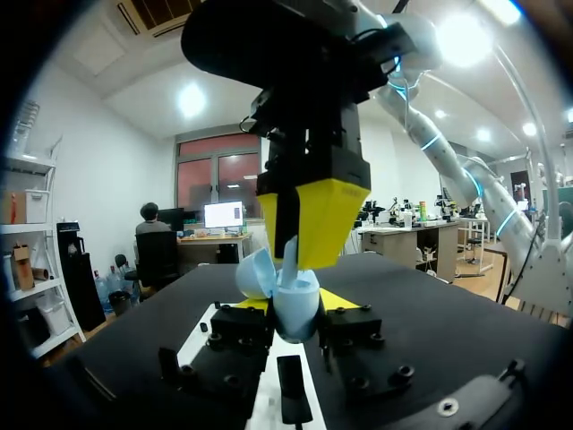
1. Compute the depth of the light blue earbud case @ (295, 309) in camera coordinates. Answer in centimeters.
Looks like 8.0 cm.
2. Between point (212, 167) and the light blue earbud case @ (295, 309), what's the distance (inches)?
Around 128.5 in.
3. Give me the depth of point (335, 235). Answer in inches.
Around 2.9 in.
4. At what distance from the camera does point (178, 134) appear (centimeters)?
Point (178, 134) sits about 266.8 cm away.
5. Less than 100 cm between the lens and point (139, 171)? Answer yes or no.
No.
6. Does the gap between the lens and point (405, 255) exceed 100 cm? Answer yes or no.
Yes.
